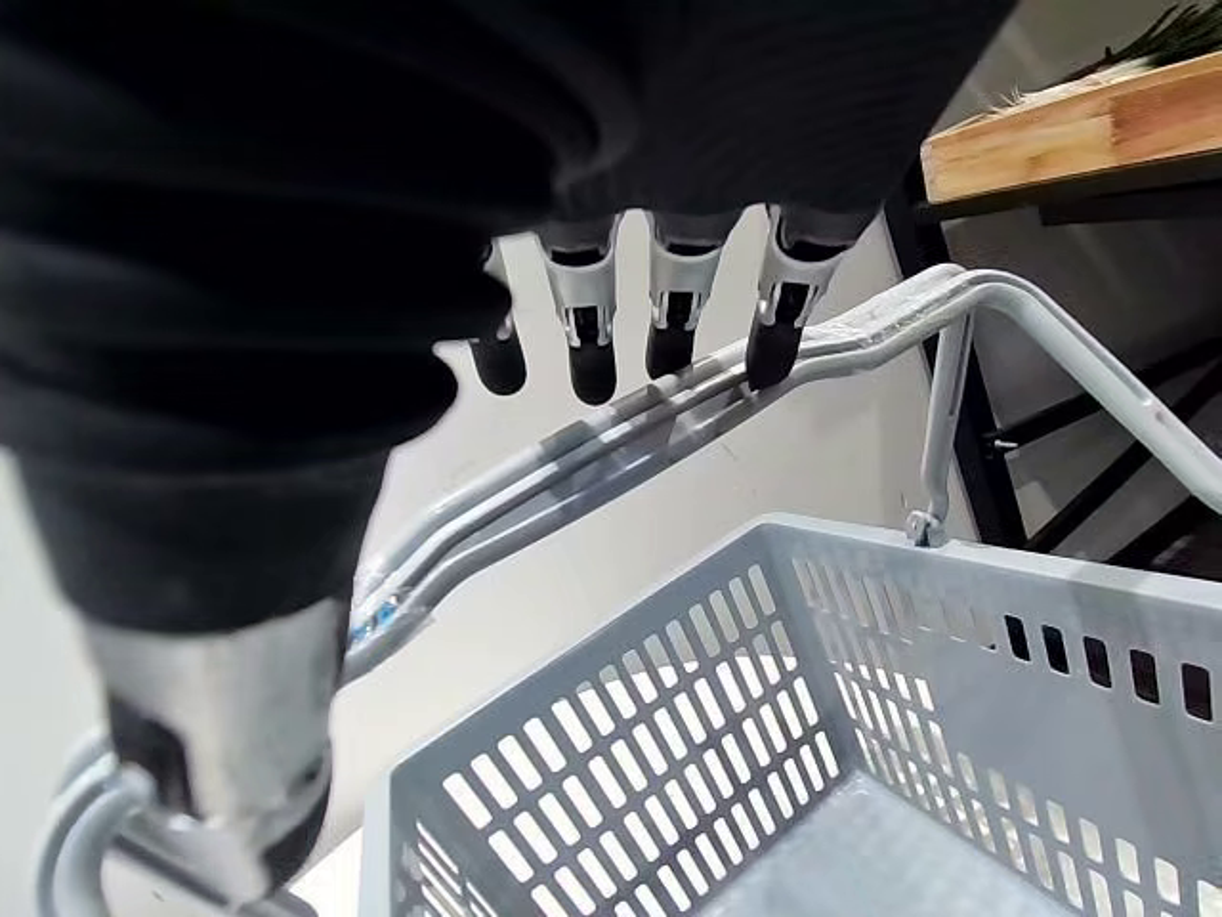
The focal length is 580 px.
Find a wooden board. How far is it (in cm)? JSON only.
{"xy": [1152, 115], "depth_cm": 44.2}
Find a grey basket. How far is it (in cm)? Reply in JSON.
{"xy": [842, 721], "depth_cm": 38.7}
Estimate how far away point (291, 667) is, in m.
0.074
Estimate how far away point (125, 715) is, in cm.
7.1
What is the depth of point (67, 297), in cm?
4.5
